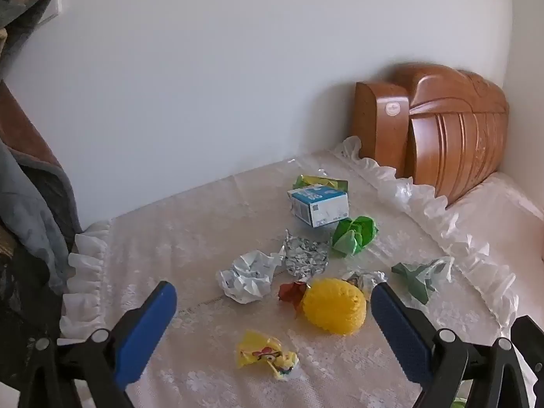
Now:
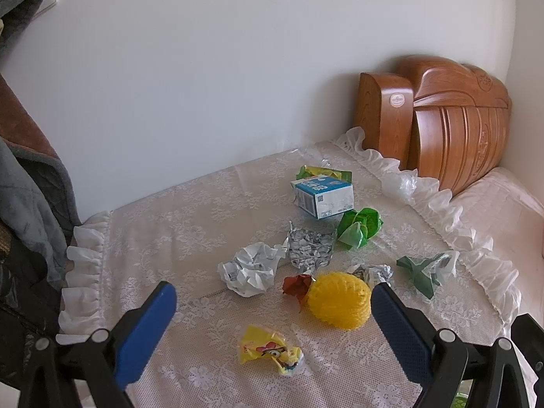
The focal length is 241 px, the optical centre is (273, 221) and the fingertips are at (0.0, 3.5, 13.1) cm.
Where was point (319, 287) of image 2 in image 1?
[314, 293]
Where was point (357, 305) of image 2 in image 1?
[351, 311]
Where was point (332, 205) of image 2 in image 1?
[327, 214]
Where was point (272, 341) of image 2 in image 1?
[268, 346]
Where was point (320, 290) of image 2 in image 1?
[315, 296]
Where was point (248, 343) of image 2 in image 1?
[244, 348]
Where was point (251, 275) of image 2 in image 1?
[247, 282]
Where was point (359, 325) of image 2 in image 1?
[353, 330]
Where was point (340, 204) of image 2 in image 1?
[335, 213]
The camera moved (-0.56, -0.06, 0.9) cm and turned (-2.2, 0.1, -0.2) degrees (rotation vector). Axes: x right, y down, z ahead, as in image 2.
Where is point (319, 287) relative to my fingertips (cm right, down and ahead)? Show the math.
Same point in image 1: (314, 293)
Lens distortion: small
Without the rotation = (314, 293) rotated by (2.2, -0.1, 0.2) degrees = (313, 283)
Disparity in x = 313 − 319 = -6 px, too small to triangulate
Depth ≈ 24.9 cm
Right of the camera ≈ 5.1 cm
Down from the camera ≈ 7.1 cm
Offset = (right, down, depth) − fingertips = (5.1, 7.1, 24.9) − (0.0, 3.5, 13.1) = (5.1, 3.6, 11.8) cm
Between the fingers? no
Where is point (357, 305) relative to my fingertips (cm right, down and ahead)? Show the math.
Same point in image 1: (351, 311)
Lens distortion: small
Without the rotation = (351, 311) rotated by (2.2, -0.1, 0.2) degrees = (349, 301)
Disparity in x = 349 − 357 = -8 px, too small to triangulate
Depth ≈ 23.3 cm
Right of the camera ≈ 9.0 cm
Down from the camera ≈ 8.9 cm
Offset = (right, down, depth) − fingertips = (9.0, 8.9, 23.3) − (0.0, 3.5, 13.1) = (9.0, 5.4, 10.2) cm
Between the fingers? no
